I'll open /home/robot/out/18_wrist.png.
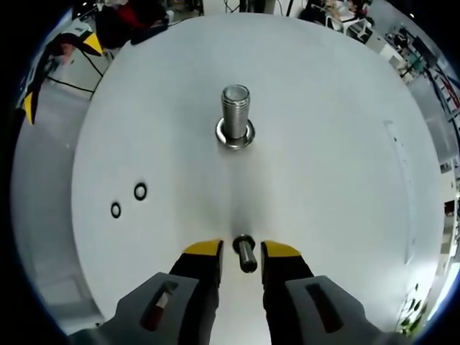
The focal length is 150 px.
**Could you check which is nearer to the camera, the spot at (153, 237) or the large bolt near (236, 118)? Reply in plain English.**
I'd say the large bolt near (236, 118).

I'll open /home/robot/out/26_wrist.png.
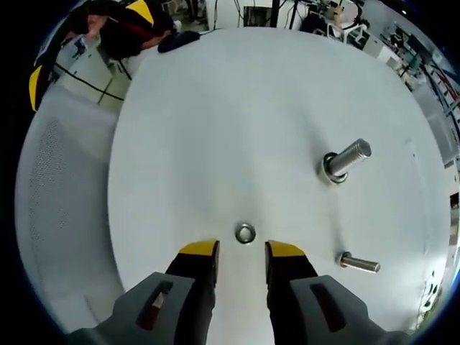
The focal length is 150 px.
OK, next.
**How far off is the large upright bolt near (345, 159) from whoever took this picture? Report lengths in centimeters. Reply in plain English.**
Looks like 11.0 centimetres.

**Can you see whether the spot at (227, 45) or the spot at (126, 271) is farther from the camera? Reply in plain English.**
The spot at (227, 45).

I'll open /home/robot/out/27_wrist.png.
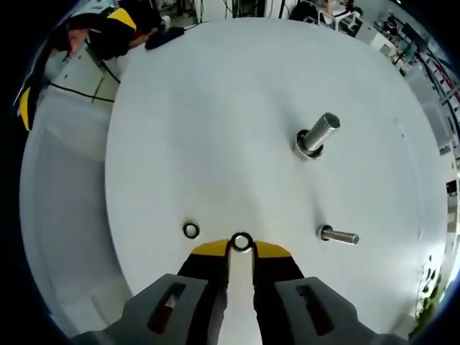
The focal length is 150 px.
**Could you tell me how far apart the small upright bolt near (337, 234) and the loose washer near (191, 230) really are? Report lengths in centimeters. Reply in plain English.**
Approximately 14.9 centimetres.

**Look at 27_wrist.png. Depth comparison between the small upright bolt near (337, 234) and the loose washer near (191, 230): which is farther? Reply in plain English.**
The loose washer is deeper.

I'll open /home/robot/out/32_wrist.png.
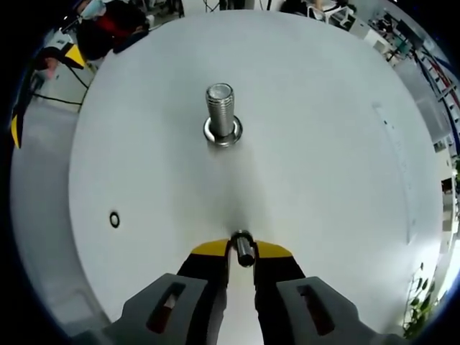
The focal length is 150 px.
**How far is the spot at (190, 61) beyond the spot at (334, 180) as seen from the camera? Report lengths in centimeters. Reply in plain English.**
3.6 centimetres.

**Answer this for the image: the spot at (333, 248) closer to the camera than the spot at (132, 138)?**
yes

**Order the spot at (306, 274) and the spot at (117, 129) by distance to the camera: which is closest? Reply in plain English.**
The spot at (306, 274) is closest.

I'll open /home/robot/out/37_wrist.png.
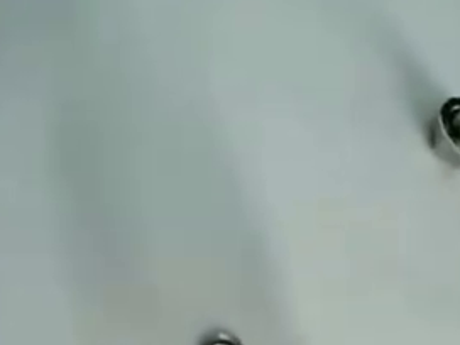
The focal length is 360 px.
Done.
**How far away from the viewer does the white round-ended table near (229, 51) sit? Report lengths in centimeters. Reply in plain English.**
About 19.1 centimetres from the camera.

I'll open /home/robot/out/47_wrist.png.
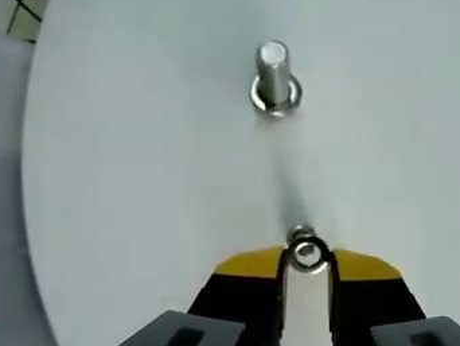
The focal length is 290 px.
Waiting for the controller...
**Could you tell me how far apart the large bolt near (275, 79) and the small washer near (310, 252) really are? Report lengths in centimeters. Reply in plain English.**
That's roughly 9.7 centimetres.

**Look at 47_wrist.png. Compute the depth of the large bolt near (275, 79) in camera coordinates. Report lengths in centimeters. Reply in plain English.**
I'd say 15.8 centimetres.

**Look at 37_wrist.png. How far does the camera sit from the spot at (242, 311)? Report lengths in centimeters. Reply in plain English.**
13.9 centimetres or so.

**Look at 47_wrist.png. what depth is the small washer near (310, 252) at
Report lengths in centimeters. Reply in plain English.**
13.1 centimetres, roughly.

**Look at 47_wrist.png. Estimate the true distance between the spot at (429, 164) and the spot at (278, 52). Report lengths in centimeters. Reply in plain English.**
They're about 14.1 centimetres apart.

